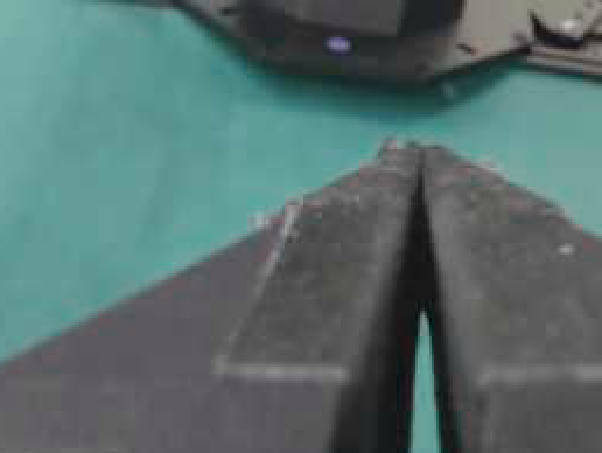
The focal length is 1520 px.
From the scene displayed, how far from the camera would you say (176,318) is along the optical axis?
101 millimetres

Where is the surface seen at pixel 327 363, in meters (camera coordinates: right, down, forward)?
(0.002, 0.008, 0.092)

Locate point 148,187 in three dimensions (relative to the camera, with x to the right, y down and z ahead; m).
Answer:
(-0.067, -0.017, 0.673)

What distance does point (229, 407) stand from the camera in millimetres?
85

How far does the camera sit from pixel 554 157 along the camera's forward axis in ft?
2.431

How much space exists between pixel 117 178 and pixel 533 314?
584 millimetres

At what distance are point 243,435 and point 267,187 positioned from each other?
23.77 inches

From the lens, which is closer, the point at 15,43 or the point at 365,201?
the point at 365,201

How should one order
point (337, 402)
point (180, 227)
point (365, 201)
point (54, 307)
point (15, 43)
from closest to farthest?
point (337, 402) < point (365, 201) < point (54, 307) < point (180, 227) < point (15, 43)

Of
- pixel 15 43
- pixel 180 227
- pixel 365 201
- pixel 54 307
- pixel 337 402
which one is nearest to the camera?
pixel 337 402

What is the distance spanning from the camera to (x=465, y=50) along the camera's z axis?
2.554 feet

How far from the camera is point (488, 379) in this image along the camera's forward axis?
90 millimetres

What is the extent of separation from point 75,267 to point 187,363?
53.3 centimetres

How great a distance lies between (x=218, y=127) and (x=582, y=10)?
0.262m

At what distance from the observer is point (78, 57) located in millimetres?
758

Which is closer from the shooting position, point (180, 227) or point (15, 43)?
point (180, 227)

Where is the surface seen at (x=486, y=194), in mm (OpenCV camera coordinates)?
(16, -3, 134)

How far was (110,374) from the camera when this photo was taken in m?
0.090

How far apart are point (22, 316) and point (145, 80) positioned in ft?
0.630

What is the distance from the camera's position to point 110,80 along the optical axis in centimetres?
74.3

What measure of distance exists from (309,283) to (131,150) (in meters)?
0.592

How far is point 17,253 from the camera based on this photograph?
621 millimetres

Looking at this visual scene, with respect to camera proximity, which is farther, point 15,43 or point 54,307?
point 15,43
